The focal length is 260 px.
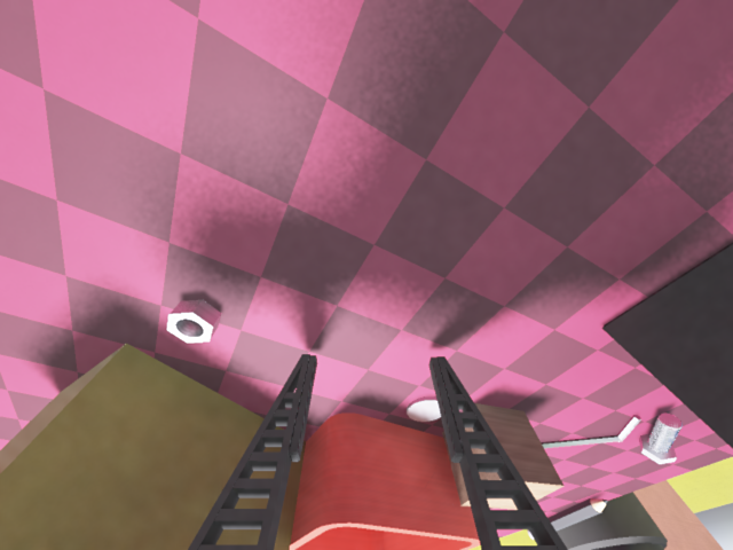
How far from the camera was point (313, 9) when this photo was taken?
0.05 m

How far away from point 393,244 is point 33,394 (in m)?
0.17

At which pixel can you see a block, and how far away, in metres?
(519, 452), 0.111 metres

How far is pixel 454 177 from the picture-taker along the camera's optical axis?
0.216ft

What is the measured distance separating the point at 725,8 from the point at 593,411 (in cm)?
15.6

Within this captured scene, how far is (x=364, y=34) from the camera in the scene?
0.05 m

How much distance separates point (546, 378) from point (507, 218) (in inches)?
3.42

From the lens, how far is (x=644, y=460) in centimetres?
17.0

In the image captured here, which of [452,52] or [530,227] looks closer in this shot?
[452,52]

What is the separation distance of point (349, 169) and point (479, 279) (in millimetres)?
53

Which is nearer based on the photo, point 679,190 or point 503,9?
point 503,9

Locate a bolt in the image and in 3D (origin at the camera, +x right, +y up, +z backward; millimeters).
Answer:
(661, 439), at (154, -86, -134)

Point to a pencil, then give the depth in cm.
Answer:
(576, 513), 21.2 cm

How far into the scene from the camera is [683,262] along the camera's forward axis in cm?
8.3

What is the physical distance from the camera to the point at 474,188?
0.07 metres

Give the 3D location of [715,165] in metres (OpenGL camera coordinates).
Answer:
(0.090, 0.028, -0.066)

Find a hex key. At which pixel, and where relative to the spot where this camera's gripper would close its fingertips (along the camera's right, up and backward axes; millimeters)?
(597,439), offset (130, -62, -50)

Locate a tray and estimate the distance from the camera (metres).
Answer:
(378, 490), 0.106 metres

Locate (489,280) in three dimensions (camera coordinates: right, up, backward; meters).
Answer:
(0.040, -0.002, -0.084)

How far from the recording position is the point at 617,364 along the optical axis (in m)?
0.11

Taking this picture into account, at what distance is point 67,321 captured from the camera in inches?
3.50

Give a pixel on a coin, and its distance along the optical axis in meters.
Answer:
(424, 409), 0.123 meters

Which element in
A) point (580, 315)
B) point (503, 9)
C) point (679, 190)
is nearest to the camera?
point (503, 9)
